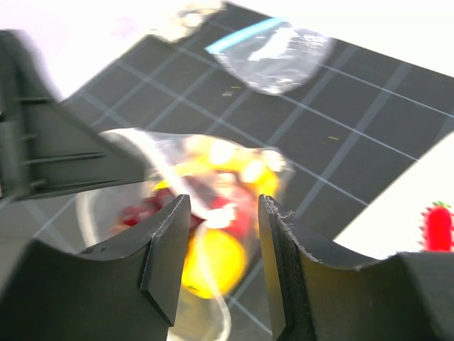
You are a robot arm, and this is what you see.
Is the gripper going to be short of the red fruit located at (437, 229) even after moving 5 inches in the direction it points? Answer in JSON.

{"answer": false}

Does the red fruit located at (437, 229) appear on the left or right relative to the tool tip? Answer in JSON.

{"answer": "right"}

